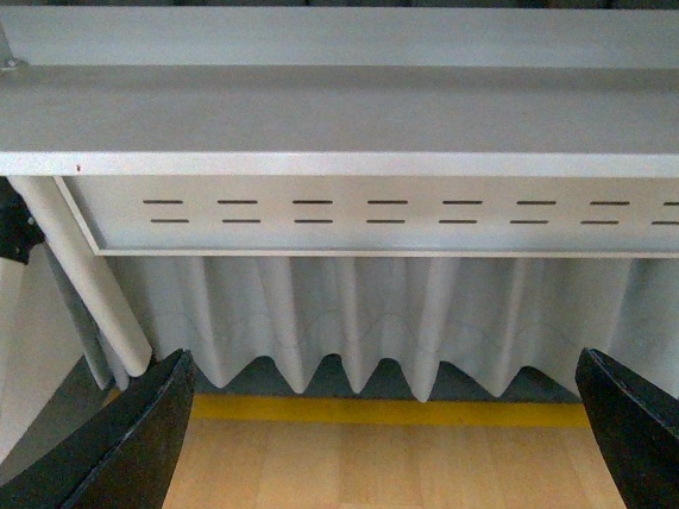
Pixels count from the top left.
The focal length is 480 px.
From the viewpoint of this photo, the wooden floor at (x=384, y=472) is 0.735 meters away.
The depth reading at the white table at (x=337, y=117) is 0.433 meters.
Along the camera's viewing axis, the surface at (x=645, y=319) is 0.696 meters out.
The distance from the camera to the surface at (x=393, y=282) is 0.714 meters.
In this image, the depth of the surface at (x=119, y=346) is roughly 0.658 meters.
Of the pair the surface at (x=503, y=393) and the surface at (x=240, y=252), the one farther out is the surface at (x=503, y=393).
